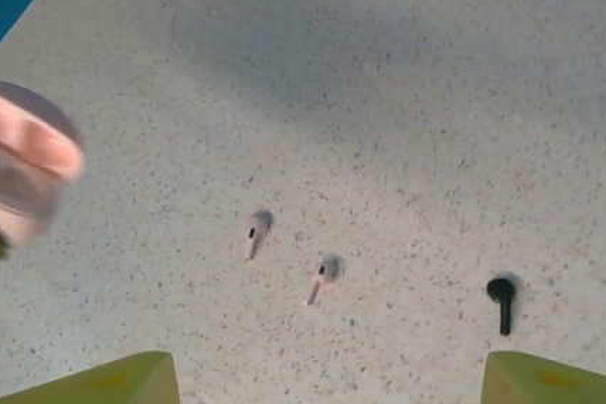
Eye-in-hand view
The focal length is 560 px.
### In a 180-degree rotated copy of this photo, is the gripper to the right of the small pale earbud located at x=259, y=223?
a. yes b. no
b

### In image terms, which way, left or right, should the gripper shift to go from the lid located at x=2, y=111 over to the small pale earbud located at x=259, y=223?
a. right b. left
a

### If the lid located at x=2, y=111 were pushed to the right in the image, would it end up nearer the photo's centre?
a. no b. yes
b

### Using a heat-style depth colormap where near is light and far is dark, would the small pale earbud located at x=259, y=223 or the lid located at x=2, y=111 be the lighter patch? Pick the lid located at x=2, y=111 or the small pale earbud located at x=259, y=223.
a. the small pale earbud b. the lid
b

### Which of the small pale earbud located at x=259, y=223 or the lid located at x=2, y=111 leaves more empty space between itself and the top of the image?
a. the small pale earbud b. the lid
a

